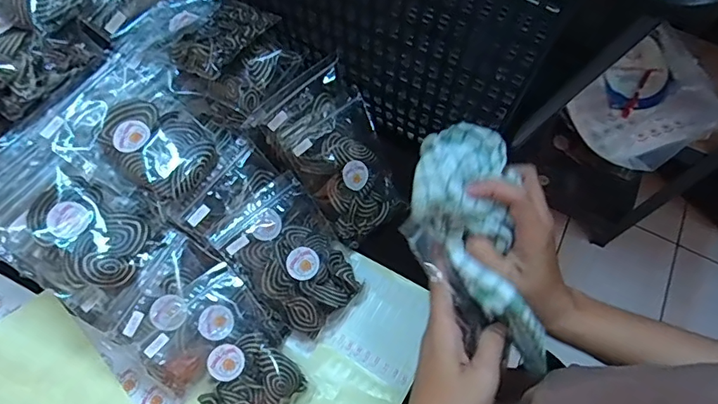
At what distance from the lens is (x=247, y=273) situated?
1.440 ft

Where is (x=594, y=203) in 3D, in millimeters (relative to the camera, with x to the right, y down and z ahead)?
(641, 4, 1319)

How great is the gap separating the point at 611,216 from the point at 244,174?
1156mm

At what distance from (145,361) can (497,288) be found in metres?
0.288

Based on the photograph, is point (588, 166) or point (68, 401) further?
point (588, 166)

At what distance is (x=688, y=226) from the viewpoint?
140.6 cm

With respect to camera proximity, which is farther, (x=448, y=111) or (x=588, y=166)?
(x=588, y=166)

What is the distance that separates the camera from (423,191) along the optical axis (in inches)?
12.49

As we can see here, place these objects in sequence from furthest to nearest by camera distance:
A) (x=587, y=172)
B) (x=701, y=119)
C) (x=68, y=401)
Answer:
(x=587, y=172)
(x=701, y=119)
(x=68, y=401)

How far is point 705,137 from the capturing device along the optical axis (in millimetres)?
952

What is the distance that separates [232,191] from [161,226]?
66 mm

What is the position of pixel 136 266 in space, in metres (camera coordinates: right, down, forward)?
(-0.185, 0.053, 0.407)

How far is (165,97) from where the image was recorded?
433 millimetres

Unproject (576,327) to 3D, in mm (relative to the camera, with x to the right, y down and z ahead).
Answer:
(156, 90, 348)

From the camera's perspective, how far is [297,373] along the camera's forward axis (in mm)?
430

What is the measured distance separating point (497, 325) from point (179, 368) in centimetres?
26.2

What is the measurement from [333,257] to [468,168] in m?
0.188

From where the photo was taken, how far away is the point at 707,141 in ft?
3.057

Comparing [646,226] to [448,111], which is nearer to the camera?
[448,111]

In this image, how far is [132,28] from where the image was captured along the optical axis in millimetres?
440

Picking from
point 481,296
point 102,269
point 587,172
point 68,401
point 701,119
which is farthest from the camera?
point 587,172

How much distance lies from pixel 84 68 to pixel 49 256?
0.164 meters

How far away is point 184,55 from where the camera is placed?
0.408 meters
